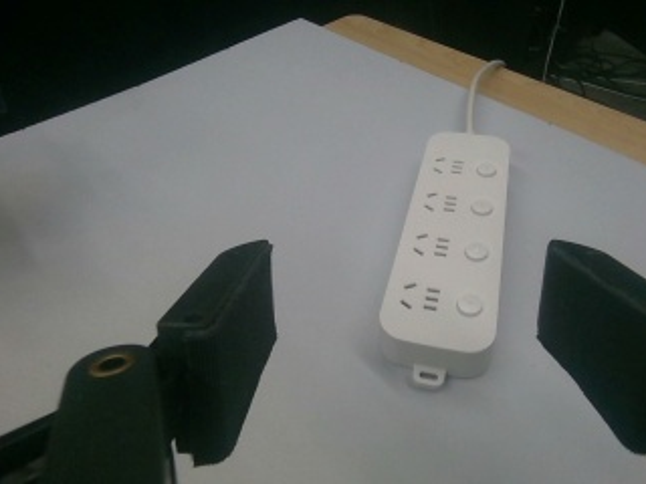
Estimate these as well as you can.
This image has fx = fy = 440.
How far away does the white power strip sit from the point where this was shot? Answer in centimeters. 27.6 cm
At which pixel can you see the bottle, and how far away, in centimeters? I can't spot any bottle.
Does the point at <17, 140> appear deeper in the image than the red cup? I don't see the red cup anywhere in the frame.
